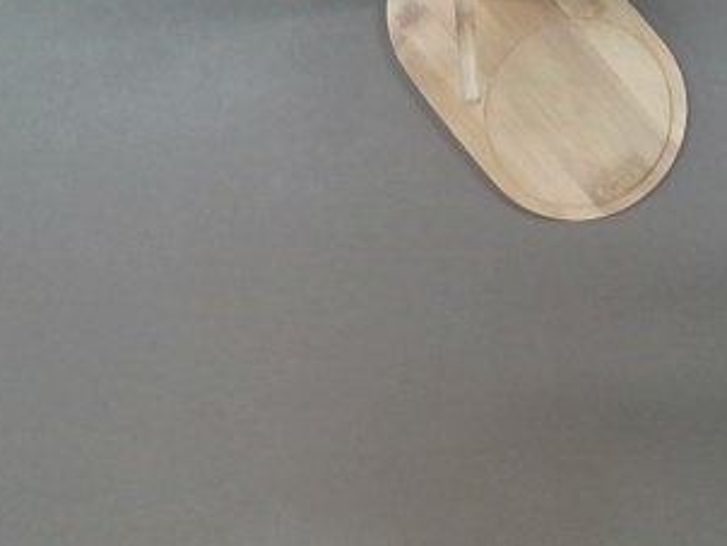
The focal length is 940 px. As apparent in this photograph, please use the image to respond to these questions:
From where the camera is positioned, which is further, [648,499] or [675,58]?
[648,499]

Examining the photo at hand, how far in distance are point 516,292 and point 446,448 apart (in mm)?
119

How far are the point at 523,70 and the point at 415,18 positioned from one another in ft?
0.251

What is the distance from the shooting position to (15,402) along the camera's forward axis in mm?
658

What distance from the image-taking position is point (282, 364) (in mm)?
641

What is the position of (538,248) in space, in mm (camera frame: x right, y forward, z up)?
(116, 618, 16)

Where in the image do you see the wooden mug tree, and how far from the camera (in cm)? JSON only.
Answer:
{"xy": [499, 22], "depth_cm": 59.2}

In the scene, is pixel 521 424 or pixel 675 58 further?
pixel 521 424

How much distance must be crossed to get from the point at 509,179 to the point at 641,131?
90 mm

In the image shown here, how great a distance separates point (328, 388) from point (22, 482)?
0.230 metres

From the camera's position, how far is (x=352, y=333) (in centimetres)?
63.5

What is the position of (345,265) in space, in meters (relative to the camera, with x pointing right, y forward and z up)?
(-0.011, 0.629, 0.005)

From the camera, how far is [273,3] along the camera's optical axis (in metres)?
0.611

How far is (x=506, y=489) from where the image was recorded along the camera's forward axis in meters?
0.641

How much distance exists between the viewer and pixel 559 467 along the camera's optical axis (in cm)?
63.6

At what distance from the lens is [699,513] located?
633 mm

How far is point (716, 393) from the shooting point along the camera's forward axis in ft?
2.039
